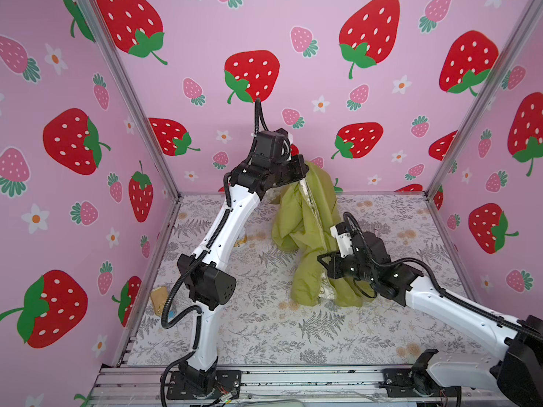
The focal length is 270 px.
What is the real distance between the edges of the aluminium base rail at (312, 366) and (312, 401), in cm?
8.4
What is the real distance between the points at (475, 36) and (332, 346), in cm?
103.9
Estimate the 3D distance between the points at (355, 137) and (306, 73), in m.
0.32
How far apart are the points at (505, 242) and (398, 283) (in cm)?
53.5
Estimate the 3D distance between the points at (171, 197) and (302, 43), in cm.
85.2
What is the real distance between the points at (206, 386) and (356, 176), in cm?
96.4
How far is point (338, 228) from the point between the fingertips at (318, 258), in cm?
12.8
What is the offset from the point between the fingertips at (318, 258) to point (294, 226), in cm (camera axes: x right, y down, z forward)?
-6.9, -9.6, 8.5
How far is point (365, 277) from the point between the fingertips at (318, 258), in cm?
17.9
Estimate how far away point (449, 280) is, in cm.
96.7
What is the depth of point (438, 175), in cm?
117.9
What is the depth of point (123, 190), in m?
0.89
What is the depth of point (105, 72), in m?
0.81
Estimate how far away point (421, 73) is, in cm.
88.2
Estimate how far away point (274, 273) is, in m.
0.99
